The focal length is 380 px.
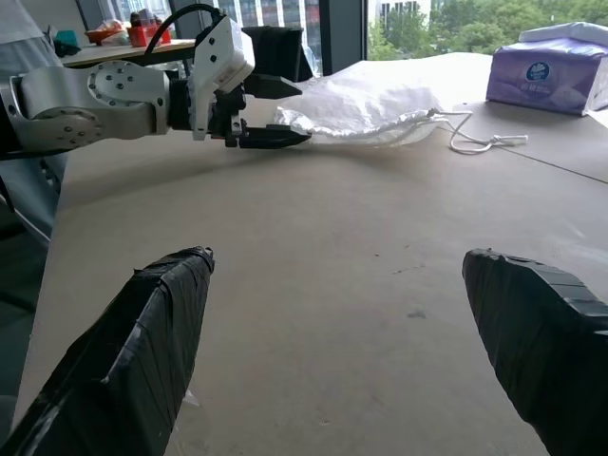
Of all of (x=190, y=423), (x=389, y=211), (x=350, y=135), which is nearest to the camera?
(x=190, y=423)

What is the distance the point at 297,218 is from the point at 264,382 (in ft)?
0.437

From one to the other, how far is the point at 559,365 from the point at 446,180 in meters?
0.268

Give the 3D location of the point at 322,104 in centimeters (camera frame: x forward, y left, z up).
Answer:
(43.4, -2.8, 14.5)

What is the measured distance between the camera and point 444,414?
0.464ft

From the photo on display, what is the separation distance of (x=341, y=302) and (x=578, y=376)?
13.7 cm

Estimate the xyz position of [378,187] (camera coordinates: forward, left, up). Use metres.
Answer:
(0.309, -0.066, 0.034)

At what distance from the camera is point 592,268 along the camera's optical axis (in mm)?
206

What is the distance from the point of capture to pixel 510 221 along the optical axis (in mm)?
252

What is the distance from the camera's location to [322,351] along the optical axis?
16.9cm

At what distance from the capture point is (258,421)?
0.145 metres

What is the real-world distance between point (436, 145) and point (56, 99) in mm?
344

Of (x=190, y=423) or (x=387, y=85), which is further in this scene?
(x=387, y=85)

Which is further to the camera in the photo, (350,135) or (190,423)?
(350,135)

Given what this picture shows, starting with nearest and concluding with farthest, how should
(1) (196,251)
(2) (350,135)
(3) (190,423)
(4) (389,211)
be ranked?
(1) (196,251) → (3) (190,423) → (4) (389,211) → (2) (350,135)

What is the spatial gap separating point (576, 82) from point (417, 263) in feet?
1.172

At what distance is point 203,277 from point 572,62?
49.3 centimetres

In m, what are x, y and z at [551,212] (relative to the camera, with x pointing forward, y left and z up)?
(0.258, -0.177, 0.011)

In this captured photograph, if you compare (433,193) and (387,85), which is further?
(387,85)

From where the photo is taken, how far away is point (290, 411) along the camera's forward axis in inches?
5.79

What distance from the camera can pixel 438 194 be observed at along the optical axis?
0.292m

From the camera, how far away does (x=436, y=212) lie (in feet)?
0.884

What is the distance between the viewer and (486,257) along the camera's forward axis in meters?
0.091
